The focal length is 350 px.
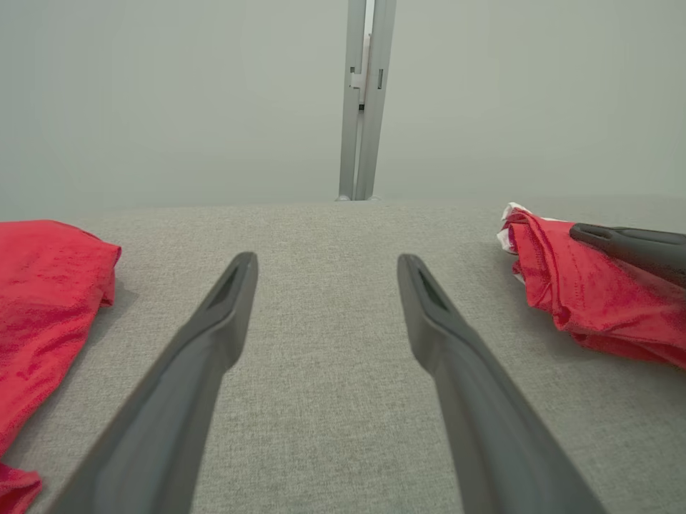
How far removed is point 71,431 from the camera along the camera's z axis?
181 millimetres

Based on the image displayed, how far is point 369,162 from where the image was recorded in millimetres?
743

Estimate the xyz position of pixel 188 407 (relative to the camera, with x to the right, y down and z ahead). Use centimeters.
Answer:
(-2.8, 2.7, 6.1)

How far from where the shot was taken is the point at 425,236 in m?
0.377

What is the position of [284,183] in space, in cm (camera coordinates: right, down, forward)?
(-12.6, -15.9, 74.0)

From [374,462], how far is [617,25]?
3.001 ft

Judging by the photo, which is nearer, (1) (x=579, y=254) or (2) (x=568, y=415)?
(2) (x=568, y=415)

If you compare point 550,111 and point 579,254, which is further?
point 550,111

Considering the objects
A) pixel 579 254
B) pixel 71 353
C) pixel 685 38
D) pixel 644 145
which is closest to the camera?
pixel 71 353

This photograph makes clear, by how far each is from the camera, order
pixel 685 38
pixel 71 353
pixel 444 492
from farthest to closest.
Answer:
pixel 685 38 → pixel 71 353 → pixel 444 492

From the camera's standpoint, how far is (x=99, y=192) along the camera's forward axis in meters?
0.669

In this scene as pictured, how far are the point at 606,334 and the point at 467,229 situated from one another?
190 mm

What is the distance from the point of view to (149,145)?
0.641 metres

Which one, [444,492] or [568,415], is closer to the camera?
[444,492]

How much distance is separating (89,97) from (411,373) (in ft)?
2.324

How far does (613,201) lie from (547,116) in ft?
1.073

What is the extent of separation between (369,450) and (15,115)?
2.632 feet

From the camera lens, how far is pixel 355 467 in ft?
0.603

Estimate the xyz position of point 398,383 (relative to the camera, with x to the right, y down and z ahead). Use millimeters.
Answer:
(34, 79, 224)

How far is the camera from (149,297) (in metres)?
0.270

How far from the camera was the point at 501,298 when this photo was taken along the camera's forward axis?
0.298 metres

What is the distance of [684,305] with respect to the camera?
0.226 metres

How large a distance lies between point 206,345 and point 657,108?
109.7 centimetres
